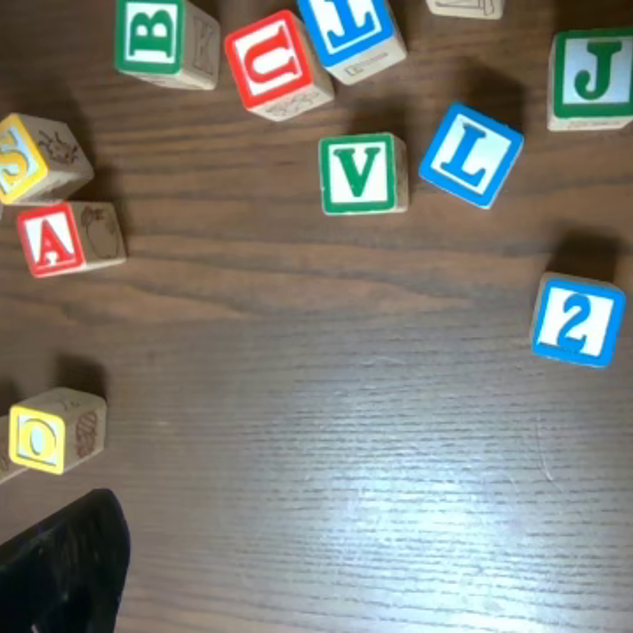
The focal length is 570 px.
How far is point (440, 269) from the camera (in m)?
0.252
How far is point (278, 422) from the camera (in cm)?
27.9
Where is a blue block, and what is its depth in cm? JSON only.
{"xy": [582, 306], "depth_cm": 21.4}
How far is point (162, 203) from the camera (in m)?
0.271
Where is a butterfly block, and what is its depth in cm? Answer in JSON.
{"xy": [58, 422], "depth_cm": 26.7}
